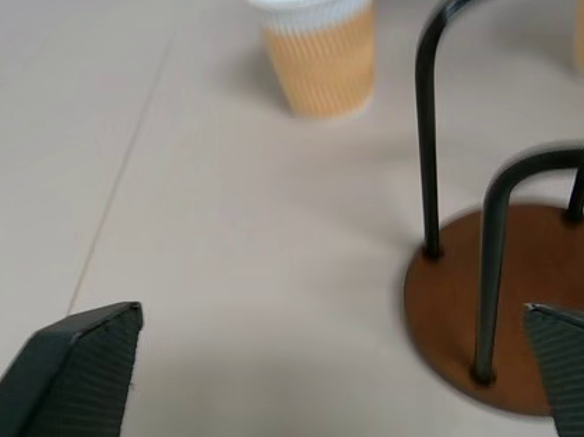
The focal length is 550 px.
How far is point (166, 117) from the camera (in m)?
0.388
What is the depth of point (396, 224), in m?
0.281
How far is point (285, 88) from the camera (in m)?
0.338
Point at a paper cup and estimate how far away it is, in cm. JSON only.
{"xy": [319, 76], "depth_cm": 31.6}
